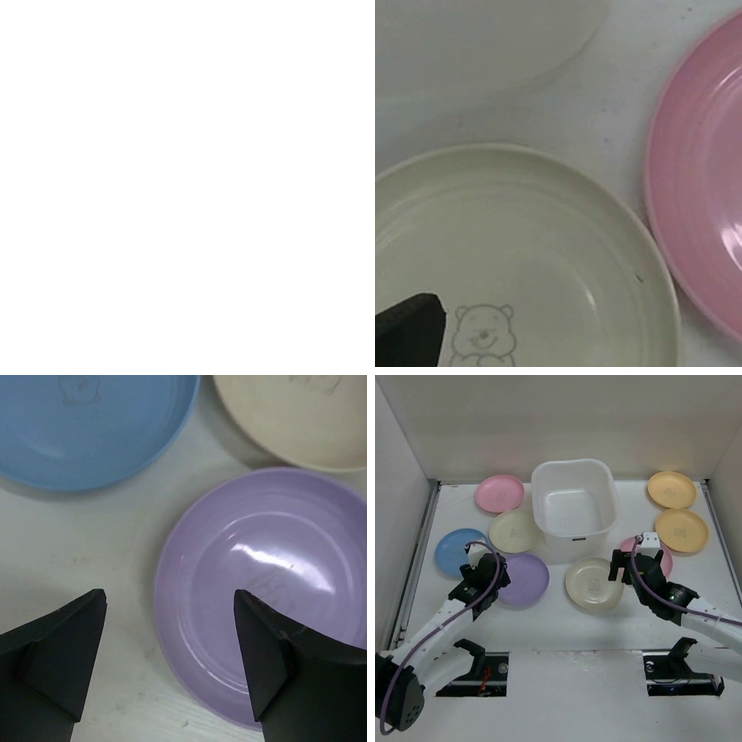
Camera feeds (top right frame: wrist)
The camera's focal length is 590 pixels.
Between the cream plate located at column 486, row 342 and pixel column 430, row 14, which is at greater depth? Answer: the cream plate located at column 486, row 342
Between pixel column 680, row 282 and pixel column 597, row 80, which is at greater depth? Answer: pixel column 597, row 80
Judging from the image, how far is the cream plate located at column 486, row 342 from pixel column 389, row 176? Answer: roughly 0.099 m
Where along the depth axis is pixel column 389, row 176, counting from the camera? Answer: roughly 0.315 m
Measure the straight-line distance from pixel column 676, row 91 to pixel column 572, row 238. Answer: roughly 0.092 m
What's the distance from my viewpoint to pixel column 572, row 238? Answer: roughly 0.302 m
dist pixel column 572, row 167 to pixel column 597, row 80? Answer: roughly 0.063 m
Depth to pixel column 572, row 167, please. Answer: roughly 0.291 m
